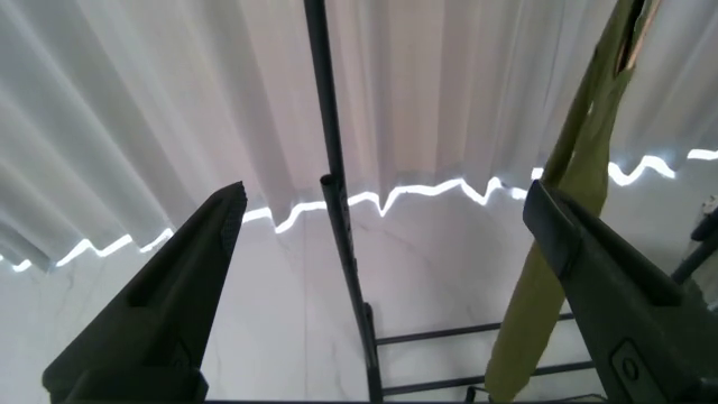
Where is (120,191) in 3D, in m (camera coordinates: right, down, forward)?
(-0.815, -0.049, 1.255)

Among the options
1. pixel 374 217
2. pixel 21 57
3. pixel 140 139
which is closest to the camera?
pixel 21 57

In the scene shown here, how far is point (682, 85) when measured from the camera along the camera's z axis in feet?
3.882

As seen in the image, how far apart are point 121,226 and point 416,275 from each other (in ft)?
3.561

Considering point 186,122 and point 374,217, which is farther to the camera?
point 374,217

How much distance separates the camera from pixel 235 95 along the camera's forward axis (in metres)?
1.062

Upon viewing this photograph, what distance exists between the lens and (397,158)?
4.448 ft

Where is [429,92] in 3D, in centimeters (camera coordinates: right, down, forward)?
(23.0, -35.5, 114.6)

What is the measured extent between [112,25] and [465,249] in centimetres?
122.9

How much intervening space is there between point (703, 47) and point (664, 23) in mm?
149

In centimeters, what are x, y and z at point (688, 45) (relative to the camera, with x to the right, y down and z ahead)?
(99.9, -48.3, 108.4)

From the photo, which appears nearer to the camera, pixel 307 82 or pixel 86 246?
pixel 307 82

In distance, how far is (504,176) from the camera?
1.422m

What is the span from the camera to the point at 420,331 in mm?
1088

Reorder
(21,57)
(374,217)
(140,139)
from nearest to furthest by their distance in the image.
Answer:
1. (21,57)
2. (140,139)
3. (374,217)

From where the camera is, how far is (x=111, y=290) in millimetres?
1294

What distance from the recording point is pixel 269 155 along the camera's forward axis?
4.099 feet

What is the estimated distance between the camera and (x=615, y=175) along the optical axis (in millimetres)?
1413

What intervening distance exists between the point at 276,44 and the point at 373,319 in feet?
2.823

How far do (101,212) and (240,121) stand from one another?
2.194 feet

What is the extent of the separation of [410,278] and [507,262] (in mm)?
338

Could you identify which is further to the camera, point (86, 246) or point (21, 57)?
point (86, 246)

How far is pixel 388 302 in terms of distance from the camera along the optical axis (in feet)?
3.827
